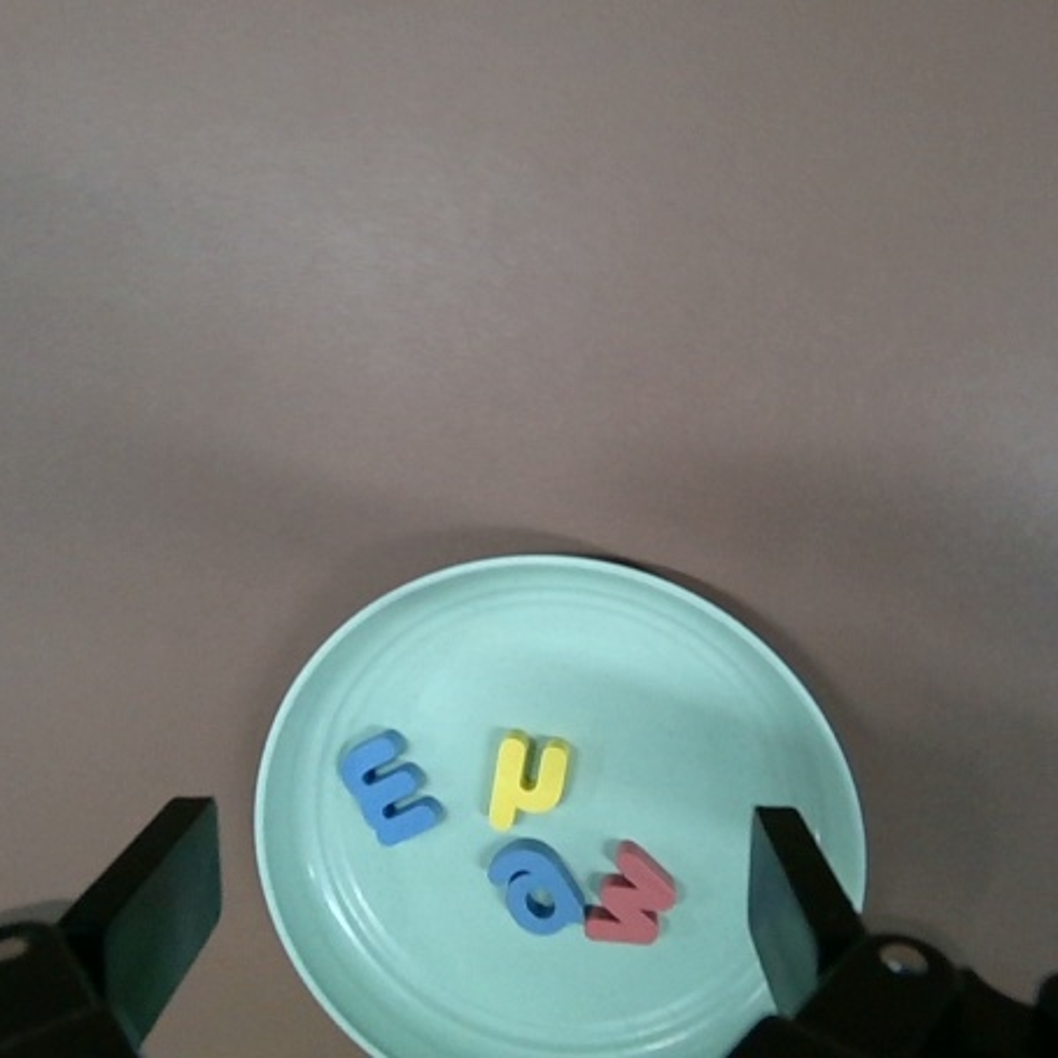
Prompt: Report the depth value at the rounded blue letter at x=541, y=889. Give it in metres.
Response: ~0.314 metres

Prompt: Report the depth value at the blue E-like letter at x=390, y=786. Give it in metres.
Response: ~0.313 metres

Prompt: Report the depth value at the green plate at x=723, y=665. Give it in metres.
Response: ~0.294 metres

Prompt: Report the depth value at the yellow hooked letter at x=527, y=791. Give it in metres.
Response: ~0.304 metres

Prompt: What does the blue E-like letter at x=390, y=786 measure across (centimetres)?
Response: ~2.5 centimetres

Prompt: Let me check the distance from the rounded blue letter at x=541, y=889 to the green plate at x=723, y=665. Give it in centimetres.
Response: ~10.3 centimetres

